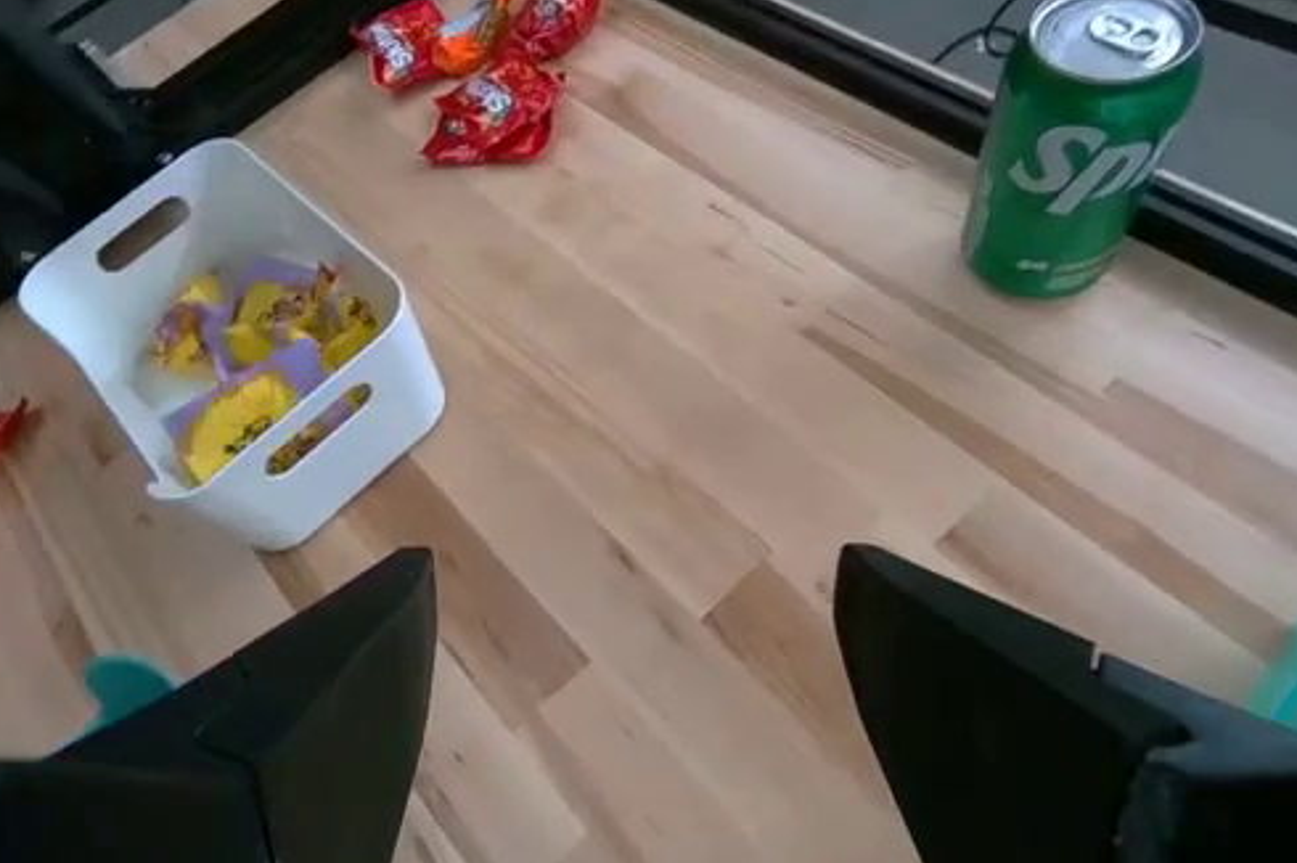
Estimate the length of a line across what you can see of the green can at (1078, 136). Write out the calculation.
Physical size ≈ 6.5 cm
Edges: (995, 99), (1155, 170)
Size in pixels = √((1155 − 995)² + (170 − 99)²) = 175 px
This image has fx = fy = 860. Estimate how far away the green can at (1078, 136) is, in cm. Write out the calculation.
Distance = focal length × physical size / size in pixels = 860 × 6.5 / 175 = 31.9 cm
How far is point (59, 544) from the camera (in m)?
0.451
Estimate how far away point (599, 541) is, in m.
0.386
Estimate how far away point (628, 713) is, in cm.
34.6
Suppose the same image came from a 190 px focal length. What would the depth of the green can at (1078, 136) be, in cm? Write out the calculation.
Distance = focal length × physical size / size in pixels = 190 × 6.5 / 175 = 7.1 cm
